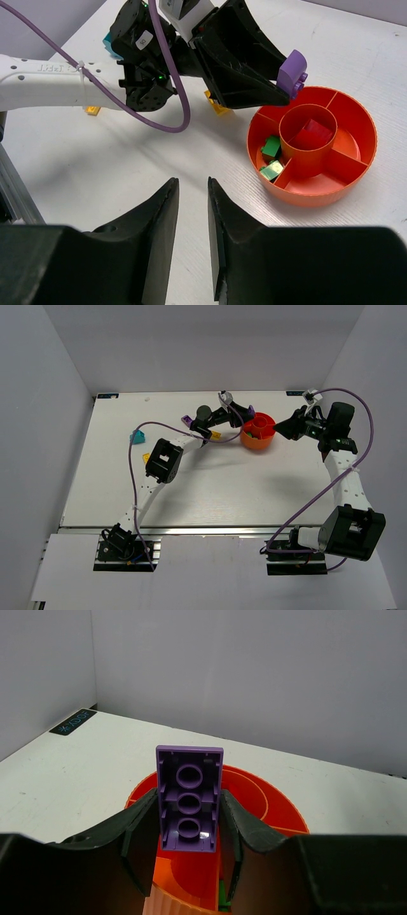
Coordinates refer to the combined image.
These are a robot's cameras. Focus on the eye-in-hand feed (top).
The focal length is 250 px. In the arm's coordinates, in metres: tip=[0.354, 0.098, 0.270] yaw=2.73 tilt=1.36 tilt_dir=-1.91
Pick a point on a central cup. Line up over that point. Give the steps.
Central cup: at (299, 157)
Where the gripper would land: (252, 241)
Error right in the picture ≈ 0.075 m
Error up in the picture ≈ 0.078 m
Picture right, in the arm's axes = (cos(yaw), sin(yaw)) = (cos(2.73), sin(2.73)) = (-0.916, 0.400)
Picture up, in the arm's axes = (-sin(yaw), cos(yaw)) = (-0.400, -0.916)
Move = error right * picture right + error up * picture up = 0.075 * (-0.916, 0.400) + 0.078 * (-0.400, -0.916) = (-0.100, -0.041) m
Target = tip + move = (0.354, 0.098) + (-0.100, -0.041) = (0.254, 0.057) m
Distance to move = sqrt((-0.100)^2 + (-0.041)^2) = 0.108 m
Lined up to begin with (within 0.02 m)? 0.108 >= 0.02, so no
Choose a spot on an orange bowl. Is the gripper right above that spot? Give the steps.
Orange bowl: at (311, 195)
Where the gripper would land: (252, 241)
Error right in the picture ≈ 0.083 m
Error up in the picture ≈ 0.035 m
Picture right, in the arm's axes = (cos(yaw), sin(yaw)) = (cos(2.73), sin(2.73)) = (-0.916, 0.400)
Picture up, in the arm's axes = (-sin(yaw), cos(yaw)) = (-0.400, -0.916)
Move = error right * picture right + error up * picture up = 0.083 * (-0.916, 0.400) + 0.035 * (-0.400, -0.916) = (-0.090, 0.001) m
Target = tip + move = (0.354, 0.098) + (-0.090, 0.001) = (0.264, 0.099) m
Distance to move = sqrt((-0.090)^2 + 0.001^2) = 0.090 m
Lined up (within 0.02 m)? 0.090 >= 0.02, so no
